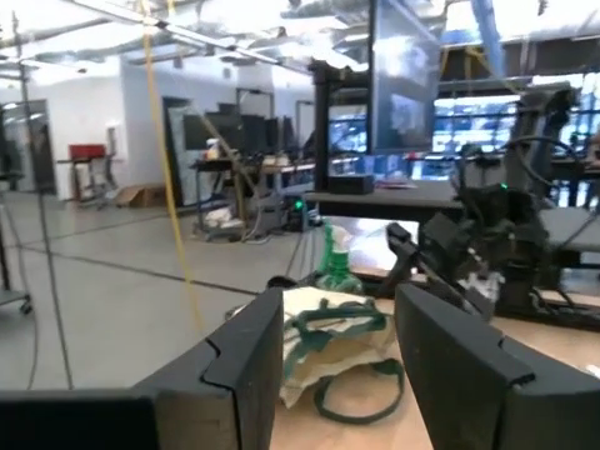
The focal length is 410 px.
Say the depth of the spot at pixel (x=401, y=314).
0.10 m
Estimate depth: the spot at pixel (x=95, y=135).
5.69 m
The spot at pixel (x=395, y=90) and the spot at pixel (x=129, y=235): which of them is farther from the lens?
the spot at pixel (x=129, y=235)
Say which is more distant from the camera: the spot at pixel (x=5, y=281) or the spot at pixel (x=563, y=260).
the spot at pixel (x=5, y=281)
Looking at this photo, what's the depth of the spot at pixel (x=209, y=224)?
4.72 m
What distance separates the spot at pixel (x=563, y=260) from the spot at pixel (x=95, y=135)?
6.07 m
